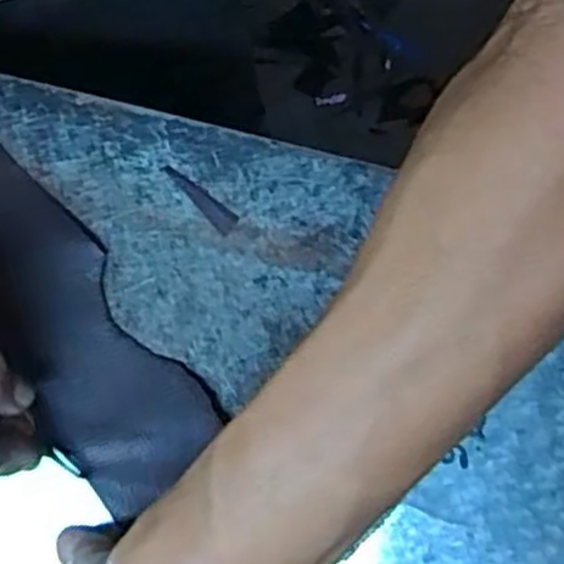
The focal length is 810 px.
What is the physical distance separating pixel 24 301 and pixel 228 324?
9.7cm

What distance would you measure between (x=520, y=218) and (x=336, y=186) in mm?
206

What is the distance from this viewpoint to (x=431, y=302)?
0.22m

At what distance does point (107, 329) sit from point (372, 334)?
20.3 cm

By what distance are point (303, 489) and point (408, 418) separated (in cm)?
3.7

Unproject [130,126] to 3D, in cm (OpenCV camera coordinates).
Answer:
(-7.6, -7.8, 40.2)

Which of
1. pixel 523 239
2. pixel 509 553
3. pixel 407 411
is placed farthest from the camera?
pixel 509 553

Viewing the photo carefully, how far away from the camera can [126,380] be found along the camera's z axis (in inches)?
15.53

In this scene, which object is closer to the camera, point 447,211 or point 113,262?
point 447,211

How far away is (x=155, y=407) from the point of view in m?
0.39

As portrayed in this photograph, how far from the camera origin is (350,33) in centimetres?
136.6

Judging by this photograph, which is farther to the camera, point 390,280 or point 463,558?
point 463,558

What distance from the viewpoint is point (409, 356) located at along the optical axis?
22.3cm

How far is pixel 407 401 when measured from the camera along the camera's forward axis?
228 mm

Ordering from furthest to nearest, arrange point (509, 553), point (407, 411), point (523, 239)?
point (509, 553)
point (407, 411)
point (523, 239)

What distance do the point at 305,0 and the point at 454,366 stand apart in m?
1.26

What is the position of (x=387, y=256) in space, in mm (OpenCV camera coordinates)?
(29, -7, 222)

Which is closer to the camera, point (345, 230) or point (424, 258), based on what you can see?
point (424, 258)

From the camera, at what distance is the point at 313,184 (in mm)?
403

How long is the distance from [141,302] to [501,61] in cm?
23.5

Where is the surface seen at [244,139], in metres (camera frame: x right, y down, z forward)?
(-0.019, -0.072, 0.404)

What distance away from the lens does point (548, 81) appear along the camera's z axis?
0.20 metres

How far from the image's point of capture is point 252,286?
0.40 m
